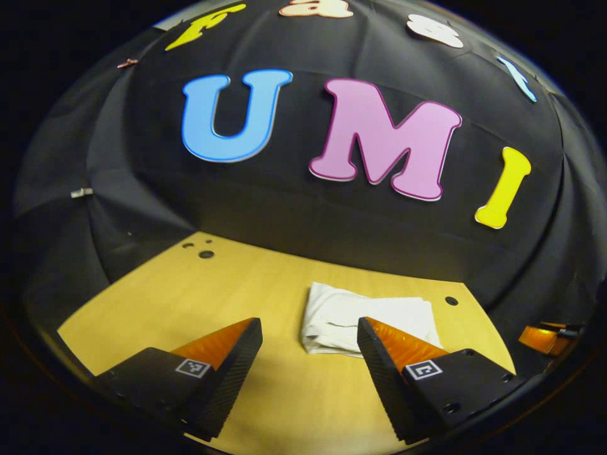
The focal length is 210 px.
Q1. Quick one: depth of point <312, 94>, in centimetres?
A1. 38.7 centimetres

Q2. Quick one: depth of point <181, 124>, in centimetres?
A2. 46.4 centimetres

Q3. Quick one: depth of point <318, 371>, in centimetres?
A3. 29.9 centimetres

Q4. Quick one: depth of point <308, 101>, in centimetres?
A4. 39.7 centimetres

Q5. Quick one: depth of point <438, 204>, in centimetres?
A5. 45.7 centimetres

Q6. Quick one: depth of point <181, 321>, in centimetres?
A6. 34.9 centimetres

